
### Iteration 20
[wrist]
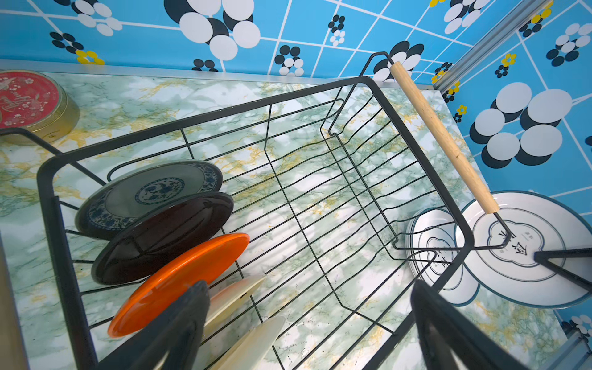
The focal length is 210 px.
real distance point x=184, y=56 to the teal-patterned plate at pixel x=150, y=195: 31.4 cm.

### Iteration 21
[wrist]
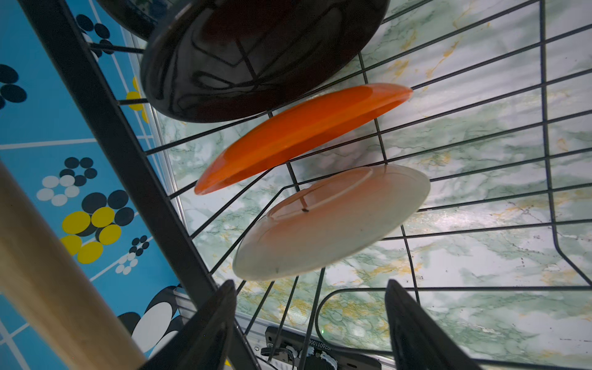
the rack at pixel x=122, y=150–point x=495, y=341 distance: 41.3 cm.
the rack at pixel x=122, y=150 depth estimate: 10.9 cm.

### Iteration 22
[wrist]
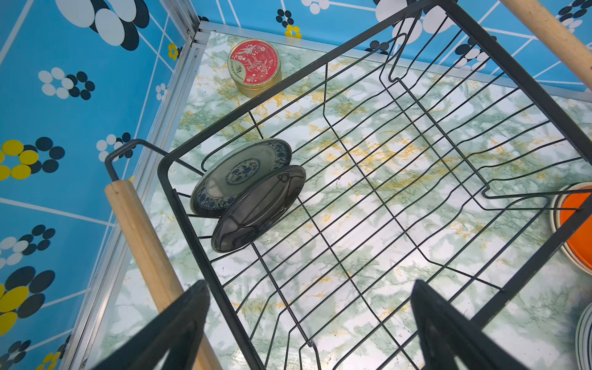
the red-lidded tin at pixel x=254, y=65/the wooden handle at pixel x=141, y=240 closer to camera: The wooden handle.

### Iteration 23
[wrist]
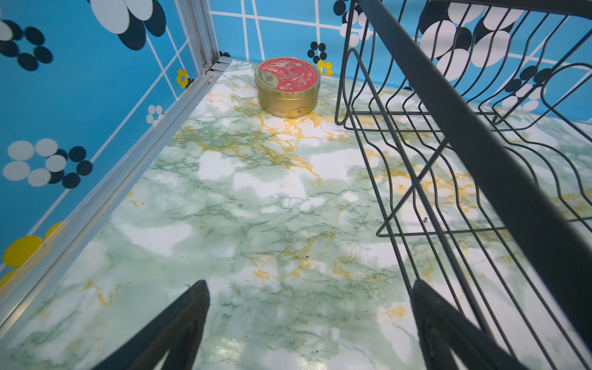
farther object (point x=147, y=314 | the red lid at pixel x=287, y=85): The red lid at pixel x=287, y=85.
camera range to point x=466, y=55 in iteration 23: 37.2 cm.
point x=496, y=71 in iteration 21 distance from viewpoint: 16.8 cm.
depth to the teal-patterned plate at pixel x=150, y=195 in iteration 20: 26.0 cm.
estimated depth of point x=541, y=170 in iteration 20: 55.1 cm.
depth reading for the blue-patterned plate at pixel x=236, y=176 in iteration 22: 29.3 cm.
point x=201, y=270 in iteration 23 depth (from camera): 18.1 cm.
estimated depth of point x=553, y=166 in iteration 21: 17.8 cm.
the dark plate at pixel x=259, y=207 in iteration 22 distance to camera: 29.2 cm.
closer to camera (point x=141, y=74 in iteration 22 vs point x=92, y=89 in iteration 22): Point x=92, y=89 in iteration 22.
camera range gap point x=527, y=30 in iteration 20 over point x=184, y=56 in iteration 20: 10.9 cm.
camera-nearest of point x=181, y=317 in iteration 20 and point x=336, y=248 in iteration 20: Point x=181, y=317 in iteration 20.
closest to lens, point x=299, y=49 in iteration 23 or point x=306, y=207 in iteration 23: Point x=306, y=207 in iteration 23.
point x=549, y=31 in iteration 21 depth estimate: 15.1 cm.
